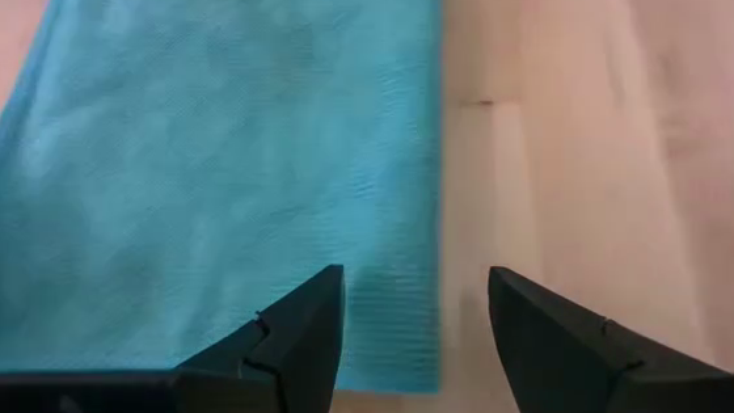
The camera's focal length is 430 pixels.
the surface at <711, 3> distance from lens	16 centimeters
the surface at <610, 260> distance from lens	13 centimeters
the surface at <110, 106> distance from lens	15 centimeters
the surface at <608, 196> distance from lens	13 centimeters
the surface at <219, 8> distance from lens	16 centimeters
